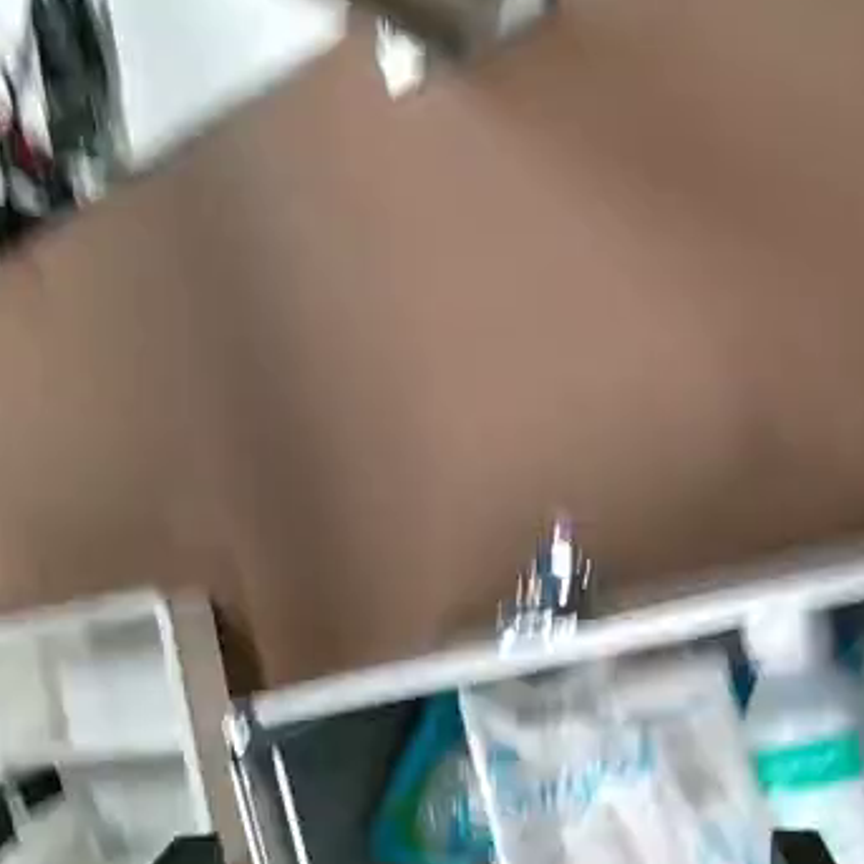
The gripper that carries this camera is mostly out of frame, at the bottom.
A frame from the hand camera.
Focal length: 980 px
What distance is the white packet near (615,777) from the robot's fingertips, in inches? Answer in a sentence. The white packet near (615,777) sits 6.3 inches from the gripper's fingertips.
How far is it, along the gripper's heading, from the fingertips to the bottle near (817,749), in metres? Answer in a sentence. Counting only the direction the gripper points, the bottle near (817,749) is ahead of the jaw tips by 0.138 metres.
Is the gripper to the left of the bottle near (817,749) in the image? Yes
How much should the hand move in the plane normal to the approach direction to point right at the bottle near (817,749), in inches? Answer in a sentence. In the gripper frame, pointing the fingers straight at the bottle near (817,749) calls for a shift of 3.4 inches to the right and 1.4 inches down.
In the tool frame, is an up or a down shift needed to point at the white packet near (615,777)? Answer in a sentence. In the gripper's frame, pointing straight at the white packet near (615,777) requires the gripper to move down.
